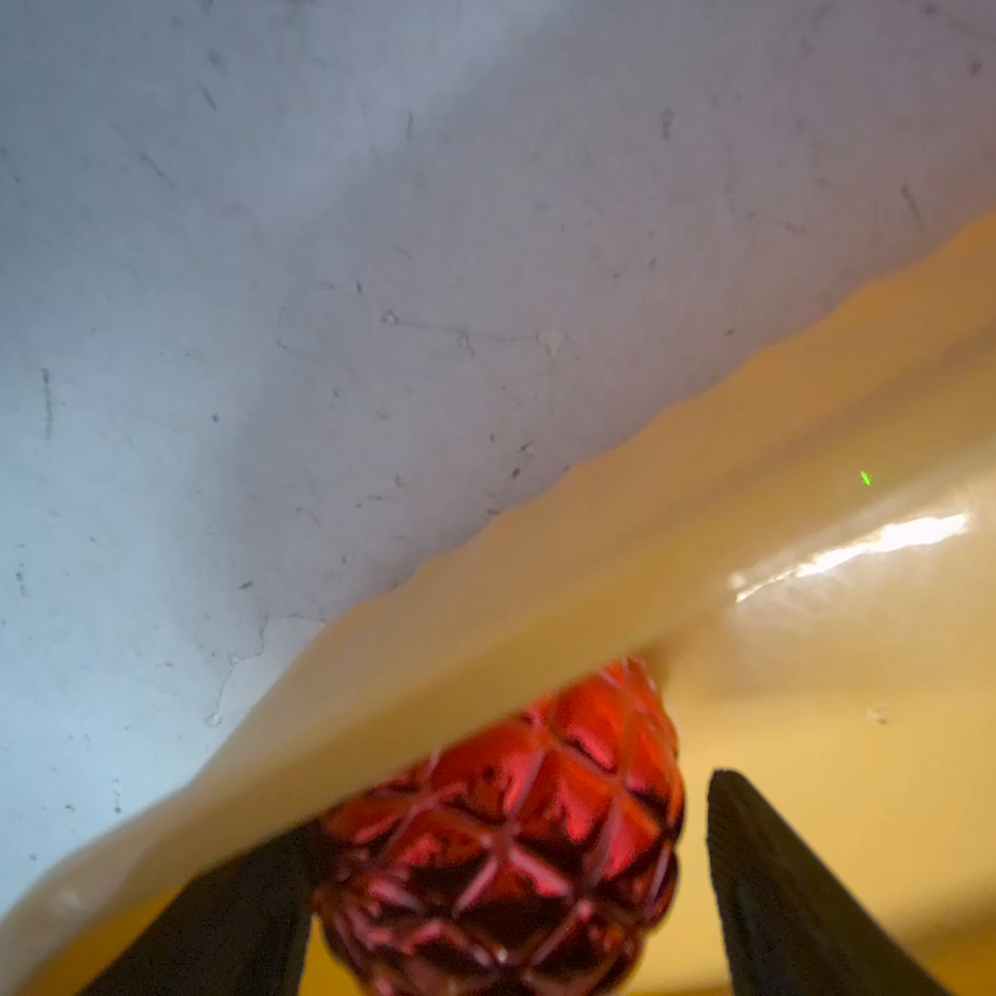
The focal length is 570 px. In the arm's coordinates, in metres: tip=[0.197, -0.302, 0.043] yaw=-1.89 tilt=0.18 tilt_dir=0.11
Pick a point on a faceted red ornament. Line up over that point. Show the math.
Faceted red ornament: pixel (513, 823)
Going straight down, the gripper lands at: (522, 803)
Offset right in the image ≈ 0.000 m
Offset up in the image ≈ 0.014 m, after correcting for the viewing angle (in raw pixels, the point is below the landing spot)
Image right, in the arm's axes = (cos(yaw), sin(yaw)) = (cos(-1.89), sin(-1.89)) = (-0.314, -0.949)
Image up, in the arm's axes = (-sin(yaw), cos(yaw)) = (0.949, -0.314)
Move = offset right × image right + offset up × image up = 0.000 × (-0.314, -0.949) + 0.014 × (0.949, -0.314) = (0.013, -0.004) m
Target = tip + move = (0.197, -0.302) + (0.013, -0.004) = (0.210, -0.306) m
Length of the move = √(0.013² + (-0.004)²) = 0.014 m
Already lined up (within 0.02 m)? 0.014 < 0.02, so yes
